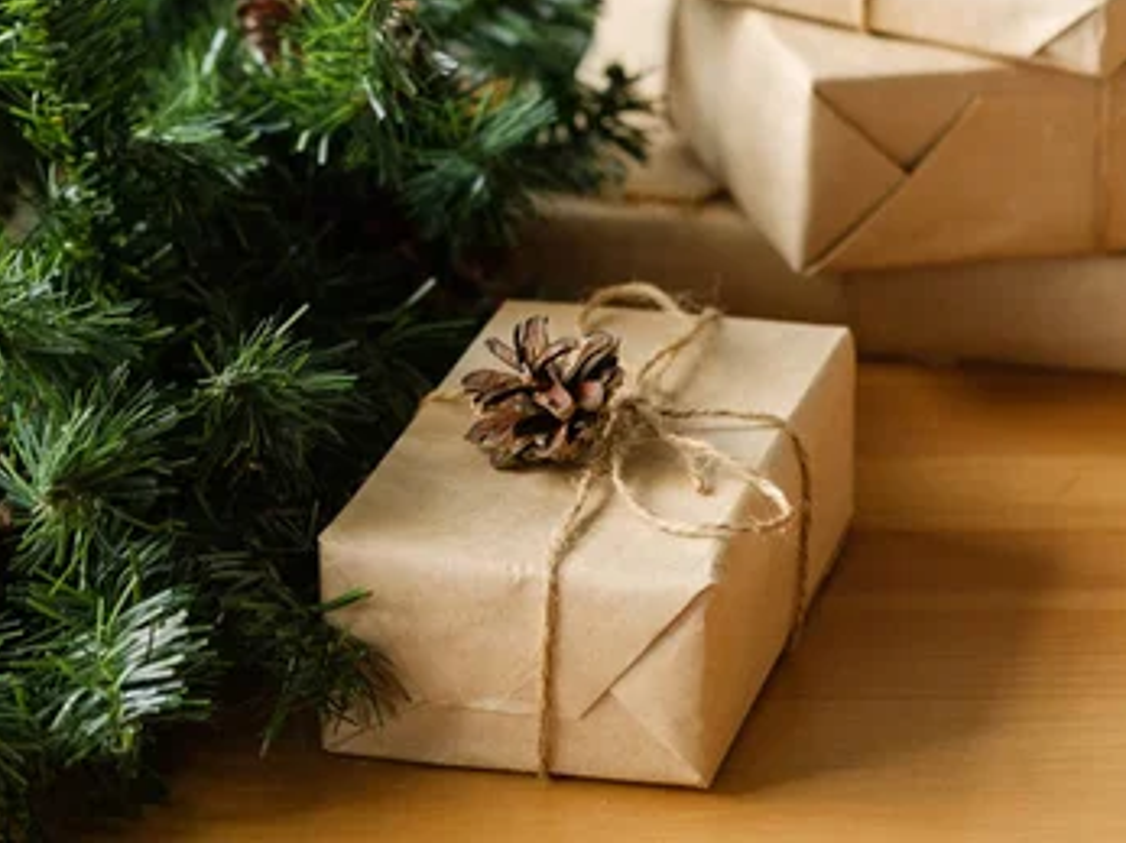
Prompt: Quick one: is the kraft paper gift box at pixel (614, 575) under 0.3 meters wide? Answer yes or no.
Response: Yes.

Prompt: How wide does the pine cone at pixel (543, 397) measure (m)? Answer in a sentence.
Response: The span of the pine cone at pixel (543, 397) from edge to edge is 0.042 meters.

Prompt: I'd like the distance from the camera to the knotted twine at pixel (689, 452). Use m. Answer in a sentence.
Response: The distance between the lens and the knotted twine at pixel (689, 452) is 1.139 meters.

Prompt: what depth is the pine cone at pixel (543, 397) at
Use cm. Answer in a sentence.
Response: The estimated depth of the pine cone at pixel (543, 397) from the camera is 114.5 centimeters.

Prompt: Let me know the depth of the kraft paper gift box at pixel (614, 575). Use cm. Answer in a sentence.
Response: In camera coordinates, the kraft paper gift box at pixel (614, 575) has a depth of 108.9 centimeters.

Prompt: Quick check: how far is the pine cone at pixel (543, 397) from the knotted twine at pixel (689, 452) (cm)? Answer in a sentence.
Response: Going straight from the pine cone at pixel (543, 397) to the knotted twine at pixel (689, 452) covers 4.5 centimeters.

